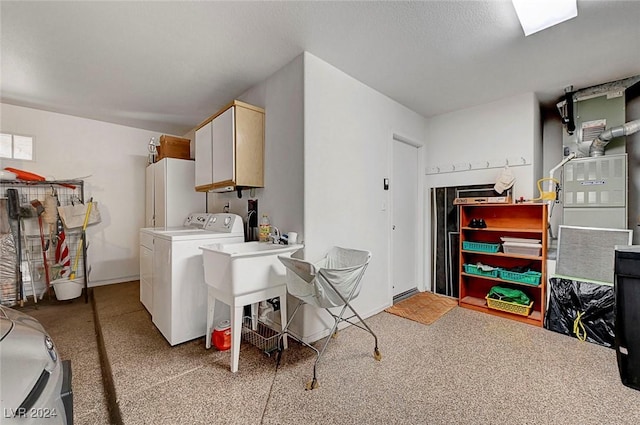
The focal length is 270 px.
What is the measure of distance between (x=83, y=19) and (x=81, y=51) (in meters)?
0.48

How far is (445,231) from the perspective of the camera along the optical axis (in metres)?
3.55

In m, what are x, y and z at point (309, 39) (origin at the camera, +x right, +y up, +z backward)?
(-0.08, 1.35, -2.09)

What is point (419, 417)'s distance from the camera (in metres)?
1.49

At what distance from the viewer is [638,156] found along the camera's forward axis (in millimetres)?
2717

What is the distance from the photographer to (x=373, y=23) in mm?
1902

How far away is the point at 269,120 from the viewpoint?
8.69 ft

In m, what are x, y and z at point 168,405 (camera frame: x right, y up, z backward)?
(-0.89, -1.14, -1.58)

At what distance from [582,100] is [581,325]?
2337 millimetres

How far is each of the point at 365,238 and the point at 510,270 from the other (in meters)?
1.66

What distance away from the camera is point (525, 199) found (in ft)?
9.68

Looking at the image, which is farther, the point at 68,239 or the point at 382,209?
the point at 68,239

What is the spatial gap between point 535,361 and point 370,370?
1.29m

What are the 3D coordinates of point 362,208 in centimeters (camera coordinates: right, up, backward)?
(45, 4, -282)

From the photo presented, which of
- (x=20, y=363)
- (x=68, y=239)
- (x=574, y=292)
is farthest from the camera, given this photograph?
(x=68, y=239)

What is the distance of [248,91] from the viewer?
9.81 feet

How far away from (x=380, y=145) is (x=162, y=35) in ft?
7.26

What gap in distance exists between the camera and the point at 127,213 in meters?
4.23

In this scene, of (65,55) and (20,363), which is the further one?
(65,55)

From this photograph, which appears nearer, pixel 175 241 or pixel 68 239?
pixel 175 241

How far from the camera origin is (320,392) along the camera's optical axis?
170 cm

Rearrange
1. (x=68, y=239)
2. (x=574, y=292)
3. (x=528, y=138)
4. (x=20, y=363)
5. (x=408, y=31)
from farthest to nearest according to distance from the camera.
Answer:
(x=68, y=239)
(x=528, y=138)
(x=574, y=292)
(x=408, y=31)
(x=20, y=363)

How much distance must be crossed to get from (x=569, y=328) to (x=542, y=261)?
2.05ft
